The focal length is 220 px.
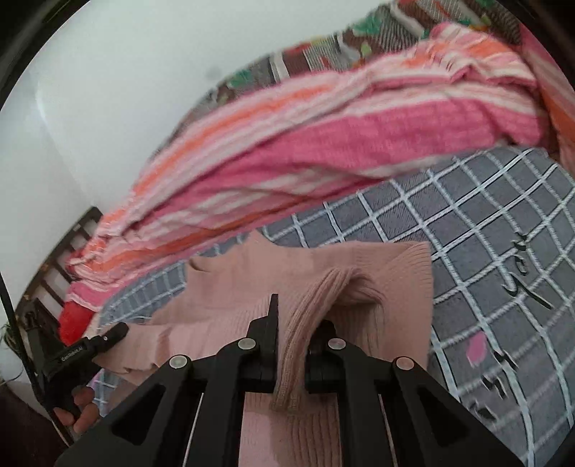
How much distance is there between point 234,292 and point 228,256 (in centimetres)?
5.5

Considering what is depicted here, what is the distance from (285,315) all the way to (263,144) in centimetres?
24.5

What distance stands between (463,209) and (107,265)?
0.863 m

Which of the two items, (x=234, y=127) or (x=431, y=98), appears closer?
(x=431, y=98)

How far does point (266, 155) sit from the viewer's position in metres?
0.274

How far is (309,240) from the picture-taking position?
0.255 meters

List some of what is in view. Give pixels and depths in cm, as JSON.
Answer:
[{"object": "bed cover", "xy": [467, 215], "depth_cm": 16.5}, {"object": "garment", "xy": [233, 279], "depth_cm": 27.4}]

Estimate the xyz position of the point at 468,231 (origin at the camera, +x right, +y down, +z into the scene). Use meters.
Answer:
(0.164, -0.012, 0.158)

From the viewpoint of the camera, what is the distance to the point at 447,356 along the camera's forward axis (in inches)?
4.34

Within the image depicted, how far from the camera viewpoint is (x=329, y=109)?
23.8cm

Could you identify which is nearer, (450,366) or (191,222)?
(450,366)

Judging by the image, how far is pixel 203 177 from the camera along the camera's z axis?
318 millimetres

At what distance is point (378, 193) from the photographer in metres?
0.235

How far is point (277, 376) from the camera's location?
0.073 meters

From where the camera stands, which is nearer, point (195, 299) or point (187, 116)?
point (195, 299)

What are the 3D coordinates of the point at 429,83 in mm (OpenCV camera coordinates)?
(170, -200, 179)

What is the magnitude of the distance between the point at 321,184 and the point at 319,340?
228mm

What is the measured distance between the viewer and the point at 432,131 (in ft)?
0.661
